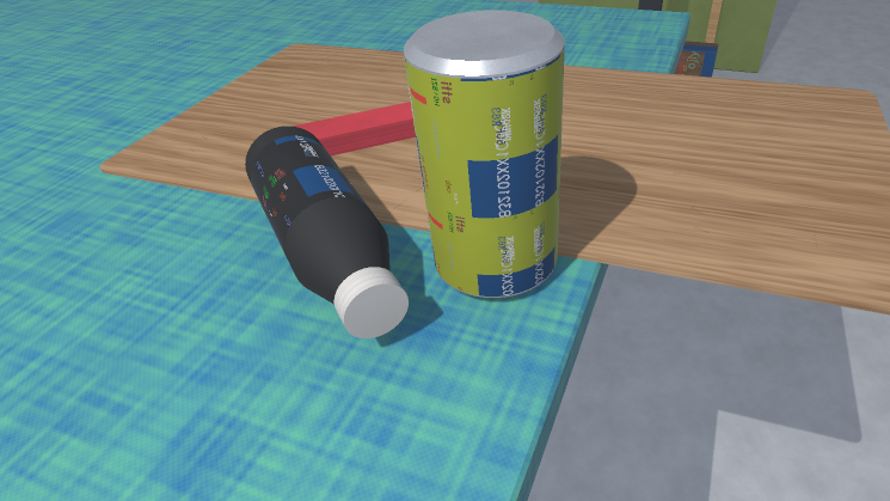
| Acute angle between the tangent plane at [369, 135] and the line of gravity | 1° |
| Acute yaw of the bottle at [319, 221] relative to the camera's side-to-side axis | 63° |
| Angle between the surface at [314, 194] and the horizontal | 3° |
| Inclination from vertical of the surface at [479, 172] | 0° |
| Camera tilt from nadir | 51° |
